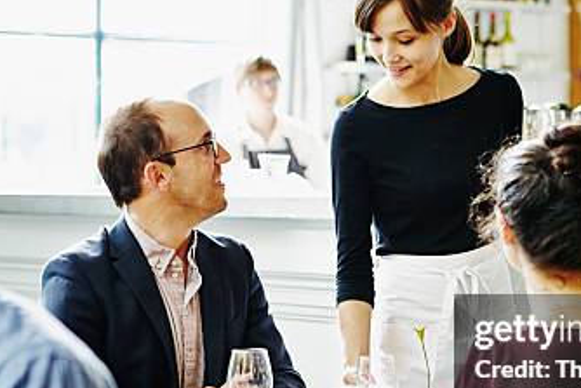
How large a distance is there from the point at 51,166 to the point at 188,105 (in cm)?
506

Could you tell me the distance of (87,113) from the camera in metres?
7.96

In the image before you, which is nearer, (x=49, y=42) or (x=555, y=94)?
(x=49, y=42)

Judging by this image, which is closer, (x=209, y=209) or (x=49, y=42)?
(x=209, y=209)

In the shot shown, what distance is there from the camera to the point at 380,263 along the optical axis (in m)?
3.14

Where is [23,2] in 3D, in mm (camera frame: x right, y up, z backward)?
(-1361, 976, -7657)

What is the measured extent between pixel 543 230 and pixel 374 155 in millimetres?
831

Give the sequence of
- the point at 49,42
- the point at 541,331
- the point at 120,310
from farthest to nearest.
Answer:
the point at 49,42, the point at 120,310, the point at 541,331

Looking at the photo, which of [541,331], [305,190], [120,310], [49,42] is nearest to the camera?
[541,331]

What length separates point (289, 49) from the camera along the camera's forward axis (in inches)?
315

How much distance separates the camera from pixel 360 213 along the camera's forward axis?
3080mm

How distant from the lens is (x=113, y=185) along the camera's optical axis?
9.24 ft

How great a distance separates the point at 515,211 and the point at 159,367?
2.68 ft

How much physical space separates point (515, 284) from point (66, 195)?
6.17 ft

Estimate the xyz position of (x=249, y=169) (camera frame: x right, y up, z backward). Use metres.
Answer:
(-0.15, 0.09, -5.46)

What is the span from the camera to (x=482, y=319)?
2.91 meters

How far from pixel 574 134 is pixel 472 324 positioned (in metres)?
0.63

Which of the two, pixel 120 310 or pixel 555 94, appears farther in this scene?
pixel 555 94

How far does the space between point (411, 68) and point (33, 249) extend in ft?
7.55

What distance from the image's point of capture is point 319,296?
13.4 ft

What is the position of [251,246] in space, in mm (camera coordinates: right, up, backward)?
(-113, -151, -4285)

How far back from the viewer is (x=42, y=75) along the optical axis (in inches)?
307

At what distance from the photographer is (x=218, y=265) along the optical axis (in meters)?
2.86
